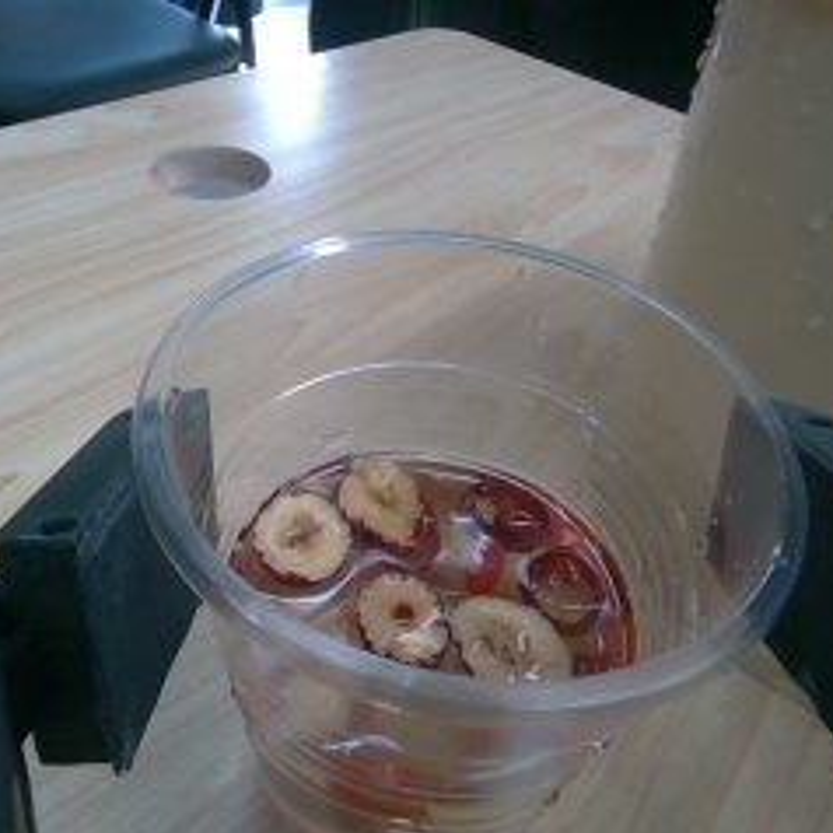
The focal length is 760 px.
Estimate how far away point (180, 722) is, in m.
0.148
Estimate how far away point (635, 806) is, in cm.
14.4
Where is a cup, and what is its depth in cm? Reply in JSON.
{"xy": [453, 348], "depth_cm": 12.0}
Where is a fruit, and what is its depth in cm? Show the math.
Pixel: (512, 642)
Edge pixels: (456, 638), (561, 638)
Size in the image = 561 - 456 = 105 px
Actual size: about 1.3 cm
Depth = focal length * actual size / size in the image = 760 * 1.3 / 105 = 9.4 cm
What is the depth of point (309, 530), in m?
0.102
